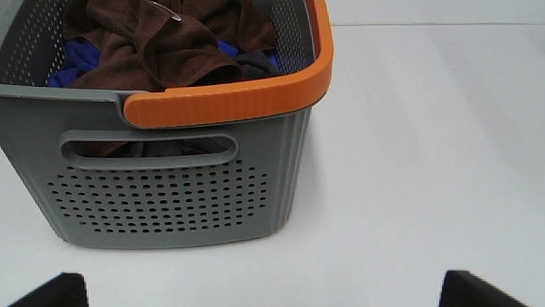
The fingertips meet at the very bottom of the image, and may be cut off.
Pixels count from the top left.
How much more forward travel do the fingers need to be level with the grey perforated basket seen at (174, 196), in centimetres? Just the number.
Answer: 23.0
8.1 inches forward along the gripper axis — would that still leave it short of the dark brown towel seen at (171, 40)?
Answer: yes
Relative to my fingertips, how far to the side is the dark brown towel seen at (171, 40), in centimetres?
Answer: 8.1 left
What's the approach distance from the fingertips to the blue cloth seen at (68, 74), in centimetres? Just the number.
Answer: 35.7
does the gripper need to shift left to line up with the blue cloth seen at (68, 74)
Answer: yes
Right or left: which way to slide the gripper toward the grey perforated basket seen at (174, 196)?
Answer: left
